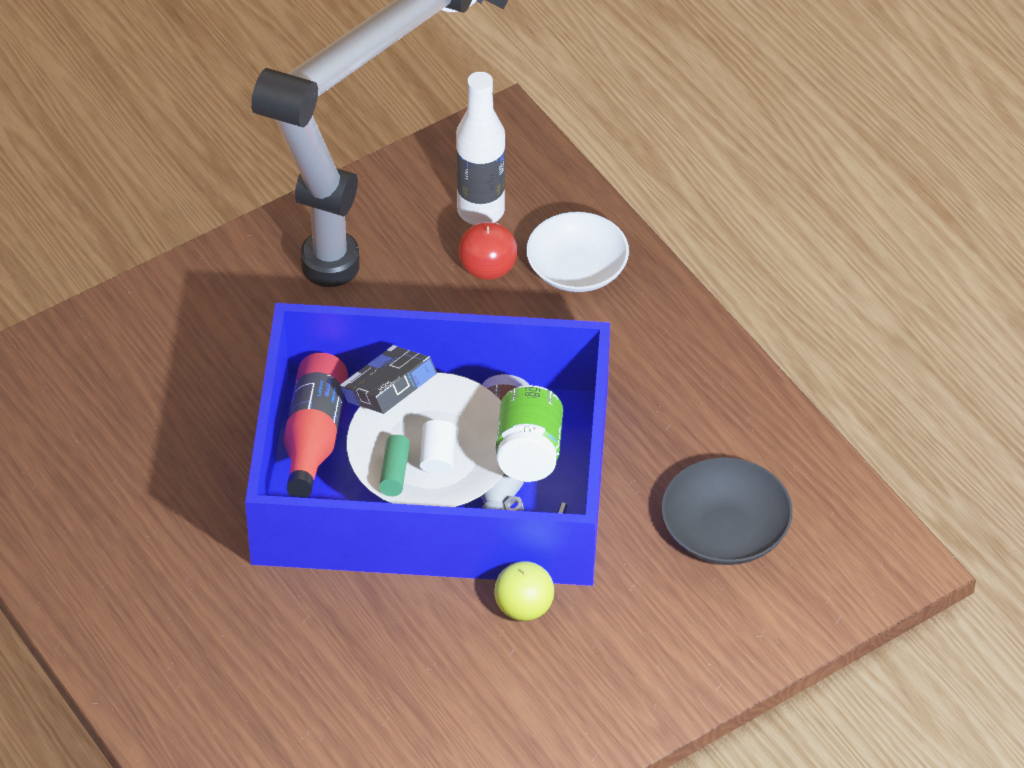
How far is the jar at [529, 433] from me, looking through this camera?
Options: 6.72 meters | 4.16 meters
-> 4.16 meters
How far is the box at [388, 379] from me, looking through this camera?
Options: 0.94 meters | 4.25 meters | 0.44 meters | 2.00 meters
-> 4.25 meters
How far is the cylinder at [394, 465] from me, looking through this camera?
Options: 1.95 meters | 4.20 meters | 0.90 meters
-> 4.20 meters
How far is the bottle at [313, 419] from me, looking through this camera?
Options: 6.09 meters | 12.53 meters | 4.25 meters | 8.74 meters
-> 4.25 meters
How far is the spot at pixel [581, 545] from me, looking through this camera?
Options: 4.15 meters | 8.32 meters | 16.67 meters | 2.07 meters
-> 4.15 meters
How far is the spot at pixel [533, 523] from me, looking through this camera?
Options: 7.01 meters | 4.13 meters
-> 4.13 meters
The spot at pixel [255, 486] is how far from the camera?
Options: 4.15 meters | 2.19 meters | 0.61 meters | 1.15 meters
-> 4.15 meters
